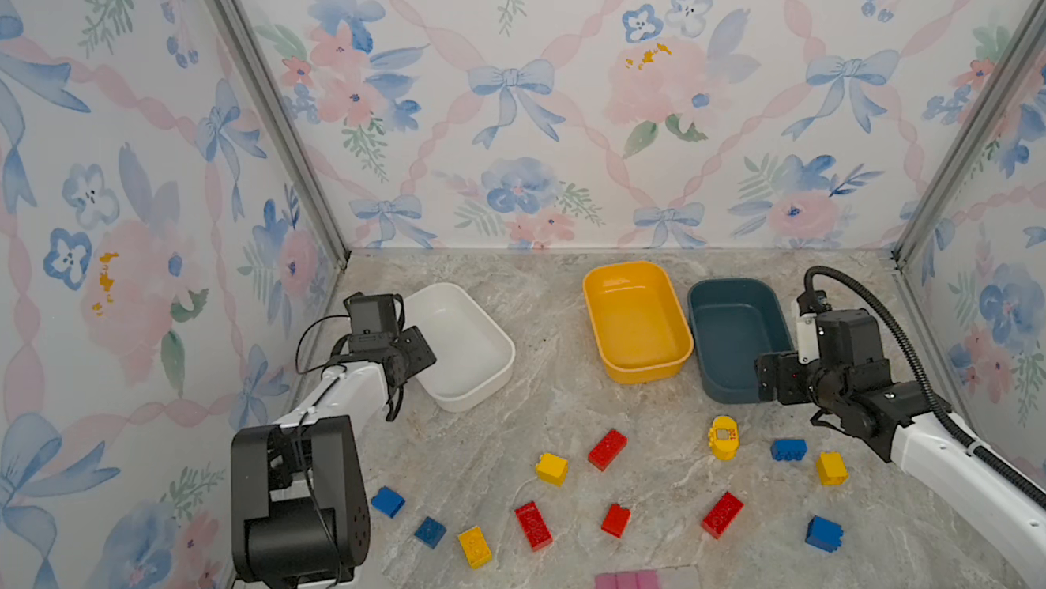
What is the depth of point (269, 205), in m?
1.014
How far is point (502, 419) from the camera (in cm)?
99.0
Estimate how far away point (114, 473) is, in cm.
67.0
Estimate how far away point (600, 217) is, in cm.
120.7
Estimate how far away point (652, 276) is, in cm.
111.8
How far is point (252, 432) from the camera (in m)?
0.501
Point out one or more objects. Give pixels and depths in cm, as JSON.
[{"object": "yellow rounded 120 lego", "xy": [724, 429], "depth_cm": 94.6}, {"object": "yellow square lego", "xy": [551, 468], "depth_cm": 90.9}, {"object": "red lego", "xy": [728, 504], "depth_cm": 88.0}, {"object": "red small lego", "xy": [617, 517], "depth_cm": 88.1}, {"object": "yellow plastic container", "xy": [641, 330], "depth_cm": 109.2}, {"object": "yellow long lego", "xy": [473, 538], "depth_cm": 84.8}]
